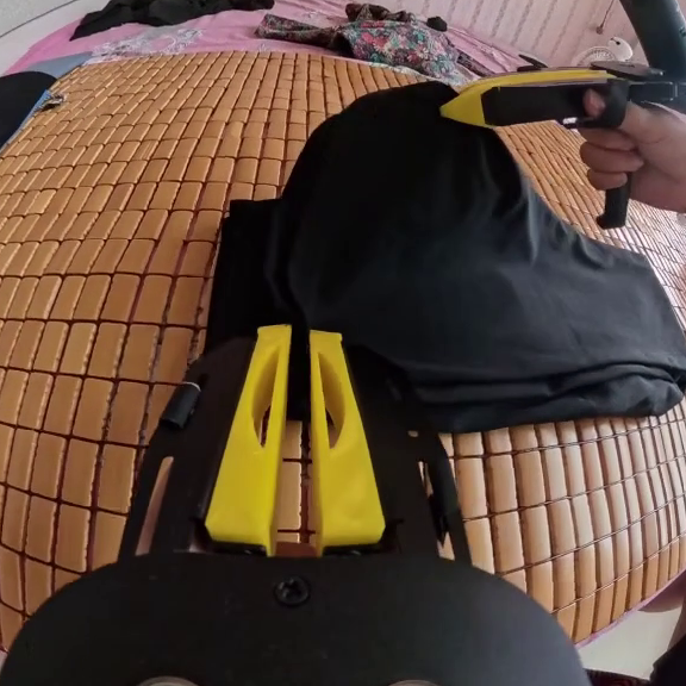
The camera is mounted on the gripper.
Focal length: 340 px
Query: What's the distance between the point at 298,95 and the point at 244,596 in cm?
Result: 64.8
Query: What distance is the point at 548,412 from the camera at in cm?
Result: 28.4
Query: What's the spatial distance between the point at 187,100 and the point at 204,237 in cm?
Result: 35.3
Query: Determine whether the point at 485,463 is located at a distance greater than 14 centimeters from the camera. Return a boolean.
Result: true
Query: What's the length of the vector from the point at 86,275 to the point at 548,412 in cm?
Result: 46.1
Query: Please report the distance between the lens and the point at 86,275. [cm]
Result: 25.8
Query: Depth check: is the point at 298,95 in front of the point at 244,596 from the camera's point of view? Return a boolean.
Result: false
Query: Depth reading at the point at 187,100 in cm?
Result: 43.7
